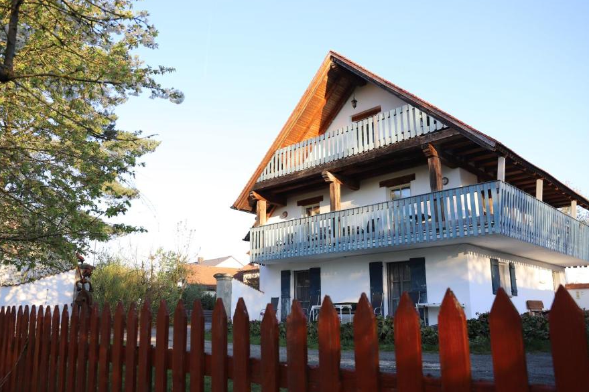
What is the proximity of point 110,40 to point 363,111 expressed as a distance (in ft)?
46.7

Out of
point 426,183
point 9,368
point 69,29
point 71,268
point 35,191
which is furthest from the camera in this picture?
point 426,183

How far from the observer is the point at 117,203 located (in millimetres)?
8690

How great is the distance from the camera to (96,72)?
25.7 feet

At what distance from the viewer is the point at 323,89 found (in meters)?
18.9

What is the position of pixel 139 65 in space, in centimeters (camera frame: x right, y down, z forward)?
(-347, -293, 1085)

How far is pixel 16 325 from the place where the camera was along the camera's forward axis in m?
4.92

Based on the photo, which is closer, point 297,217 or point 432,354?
point 432,354

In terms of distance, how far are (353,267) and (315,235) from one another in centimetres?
173

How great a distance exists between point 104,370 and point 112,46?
3762 millimetres

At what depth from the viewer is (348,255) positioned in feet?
56.3

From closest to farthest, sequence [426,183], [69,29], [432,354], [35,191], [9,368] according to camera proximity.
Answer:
[9,368], [69,29], [35,191], [432,354], [426,183]

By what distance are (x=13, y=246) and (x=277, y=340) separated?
7.95m

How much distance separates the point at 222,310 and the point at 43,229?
19.6 feet

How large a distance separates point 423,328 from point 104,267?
10.3 metres

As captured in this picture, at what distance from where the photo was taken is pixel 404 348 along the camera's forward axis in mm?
1980

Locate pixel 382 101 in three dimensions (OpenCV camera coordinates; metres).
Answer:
(3.25, -3.48, 18.18)

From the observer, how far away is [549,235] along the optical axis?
51.2ft

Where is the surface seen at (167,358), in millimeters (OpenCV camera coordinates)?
(-846, 1080, 3225)

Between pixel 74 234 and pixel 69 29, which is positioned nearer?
pixel 69 29

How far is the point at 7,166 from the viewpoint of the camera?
680 centimetres

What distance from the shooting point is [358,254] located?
16.8m

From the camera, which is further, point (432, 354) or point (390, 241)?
point (390, 241)
